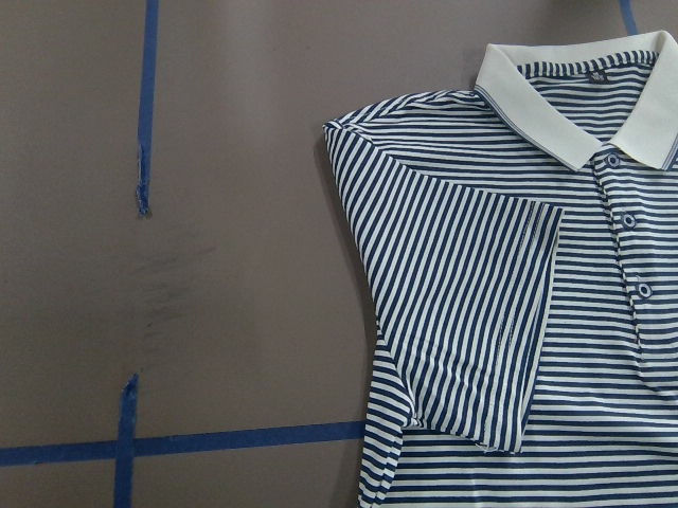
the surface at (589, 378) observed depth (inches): 12.2
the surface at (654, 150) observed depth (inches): 14.6
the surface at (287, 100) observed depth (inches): 14.6
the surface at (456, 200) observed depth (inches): 13.7
